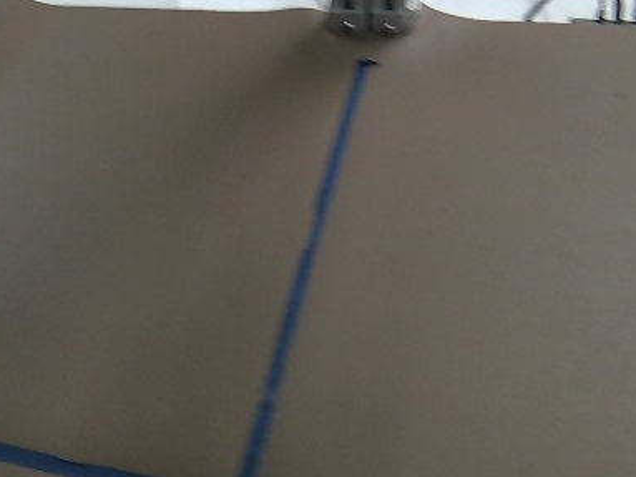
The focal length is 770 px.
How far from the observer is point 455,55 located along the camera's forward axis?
0.59 meters

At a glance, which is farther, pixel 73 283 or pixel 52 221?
pixel 52 221

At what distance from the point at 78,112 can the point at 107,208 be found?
0.11 meters

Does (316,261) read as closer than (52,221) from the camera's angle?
Yes

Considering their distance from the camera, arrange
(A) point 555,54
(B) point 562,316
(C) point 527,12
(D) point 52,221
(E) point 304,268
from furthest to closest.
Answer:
(C) point 527,12
(A) point 555,54
(D) point 52,221
(E) point 304,268
(B) point 562,316

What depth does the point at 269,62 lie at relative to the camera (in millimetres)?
612

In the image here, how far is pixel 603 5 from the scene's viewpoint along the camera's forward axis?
2.209 feet

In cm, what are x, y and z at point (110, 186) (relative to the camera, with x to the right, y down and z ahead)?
(-15.2, -3.7, 55.2)

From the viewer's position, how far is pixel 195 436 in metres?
0.43

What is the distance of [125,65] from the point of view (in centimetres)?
63.0

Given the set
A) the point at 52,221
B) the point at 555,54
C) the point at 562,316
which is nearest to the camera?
the point at 562,316

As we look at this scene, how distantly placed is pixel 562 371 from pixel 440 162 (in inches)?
6.50

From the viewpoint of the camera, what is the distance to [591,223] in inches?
19.25

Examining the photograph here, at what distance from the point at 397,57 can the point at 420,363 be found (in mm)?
260

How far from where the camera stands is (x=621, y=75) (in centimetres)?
55.9

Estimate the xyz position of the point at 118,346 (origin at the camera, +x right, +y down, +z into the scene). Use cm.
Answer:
(-12.3, 6.6, 47.3)

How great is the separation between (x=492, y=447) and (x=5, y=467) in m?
0.27

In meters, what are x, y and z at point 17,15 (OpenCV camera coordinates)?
(-0.281, -0.208, 0.691)

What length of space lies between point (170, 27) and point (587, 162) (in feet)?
1.19

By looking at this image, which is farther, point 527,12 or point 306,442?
point 527,12

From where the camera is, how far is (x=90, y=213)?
1.770 feet

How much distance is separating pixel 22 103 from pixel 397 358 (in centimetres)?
37.9

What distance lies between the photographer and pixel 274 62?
611mm
